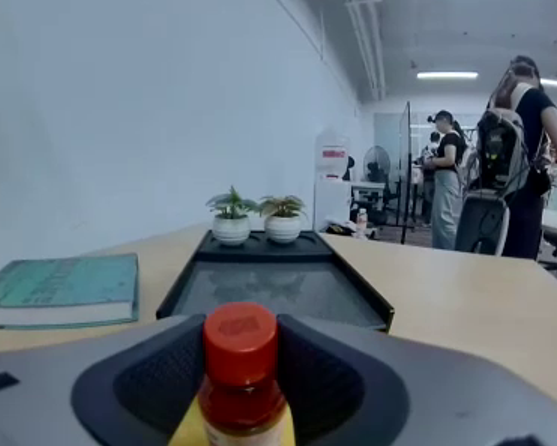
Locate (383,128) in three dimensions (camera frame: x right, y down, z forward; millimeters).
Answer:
(2362, -2012, 4604)

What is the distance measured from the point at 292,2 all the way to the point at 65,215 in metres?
2.160

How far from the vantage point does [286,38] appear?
135.0cm

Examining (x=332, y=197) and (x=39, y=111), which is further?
(x=332, y=197)

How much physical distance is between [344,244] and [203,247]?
0.422 meters

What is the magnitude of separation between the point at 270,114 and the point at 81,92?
1.026 m

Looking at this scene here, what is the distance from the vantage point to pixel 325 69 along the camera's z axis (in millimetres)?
2209

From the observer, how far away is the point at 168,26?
1.805 feet

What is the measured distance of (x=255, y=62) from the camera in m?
1.048

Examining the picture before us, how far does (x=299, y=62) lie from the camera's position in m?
1.586

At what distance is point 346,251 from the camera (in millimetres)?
567

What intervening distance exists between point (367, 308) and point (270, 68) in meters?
1.413

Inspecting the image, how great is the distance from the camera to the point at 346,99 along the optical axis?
10.680 feet

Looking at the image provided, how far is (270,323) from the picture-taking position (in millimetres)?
102

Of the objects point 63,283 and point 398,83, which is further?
point 398,83

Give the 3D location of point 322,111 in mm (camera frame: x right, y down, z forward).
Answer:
(471, -1119, 2157)

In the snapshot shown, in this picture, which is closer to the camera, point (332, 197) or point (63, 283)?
point (63, 283)

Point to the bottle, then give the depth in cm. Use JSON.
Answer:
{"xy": [243, 400], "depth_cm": 9.7}
